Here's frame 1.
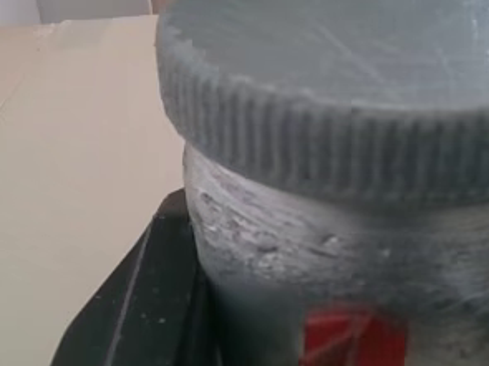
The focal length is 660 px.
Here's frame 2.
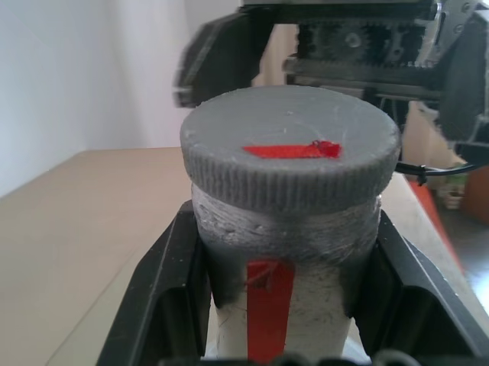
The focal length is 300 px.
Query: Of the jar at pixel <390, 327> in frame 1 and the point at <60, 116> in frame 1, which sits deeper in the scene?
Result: point at <60, 116> in frame 1
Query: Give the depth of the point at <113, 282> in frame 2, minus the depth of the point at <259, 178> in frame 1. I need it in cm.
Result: 29.6
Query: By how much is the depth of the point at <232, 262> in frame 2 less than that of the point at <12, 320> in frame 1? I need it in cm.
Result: 26.1
